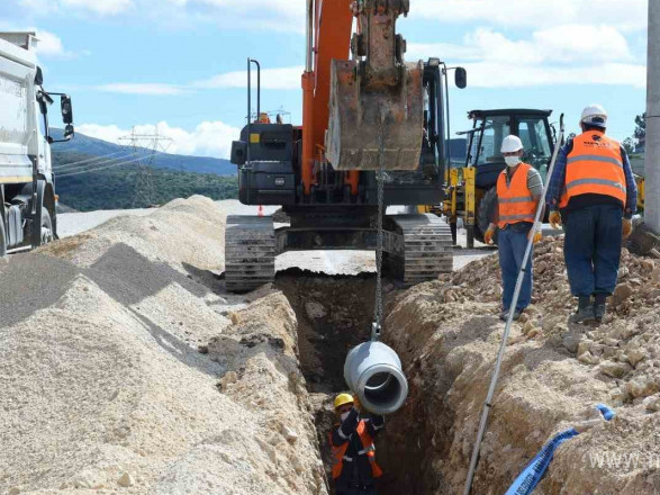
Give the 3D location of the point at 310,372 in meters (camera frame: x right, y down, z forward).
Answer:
(-0.20, 1.30, 10.11)

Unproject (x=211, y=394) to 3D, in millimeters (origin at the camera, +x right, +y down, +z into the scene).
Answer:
(-766, 956, 6389)

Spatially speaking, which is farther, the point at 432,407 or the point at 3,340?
the point at 432,407

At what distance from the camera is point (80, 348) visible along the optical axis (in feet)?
20.9

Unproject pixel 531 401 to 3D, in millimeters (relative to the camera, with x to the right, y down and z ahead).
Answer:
(1221, 932, 5830)

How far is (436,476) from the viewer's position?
7089 mm

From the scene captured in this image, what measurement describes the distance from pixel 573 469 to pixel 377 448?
14.2 feet

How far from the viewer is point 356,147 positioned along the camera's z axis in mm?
8316

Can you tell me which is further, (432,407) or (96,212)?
(96,212)

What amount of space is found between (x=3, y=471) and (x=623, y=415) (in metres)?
3.09

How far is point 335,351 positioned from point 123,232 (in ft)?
16.6

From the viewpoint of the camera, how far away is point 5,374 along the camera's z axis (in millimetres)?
6027

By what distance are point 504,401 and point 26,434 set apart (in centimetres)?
285

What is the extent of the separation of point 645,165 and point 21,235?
925cm

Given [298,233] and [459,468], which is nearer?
[459,468]

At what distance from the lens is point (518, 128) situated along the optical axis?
1744cm

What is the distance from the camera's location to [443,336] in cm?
845

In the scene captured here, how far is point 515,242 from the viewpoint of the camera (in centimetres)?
820

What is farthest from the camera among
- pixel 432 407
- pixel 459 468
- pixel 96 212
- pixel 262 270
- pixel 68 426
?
pixel 96 212

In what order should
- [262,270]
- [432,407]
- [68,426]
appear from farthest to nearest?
1. [262,270]
2. [432,407]
3. [68,426]

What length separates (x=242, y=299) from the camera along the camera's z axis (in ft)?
35.7

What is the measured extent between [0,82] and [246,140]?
4037 millimetres

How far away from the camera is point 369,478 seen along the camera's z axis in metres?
7.36
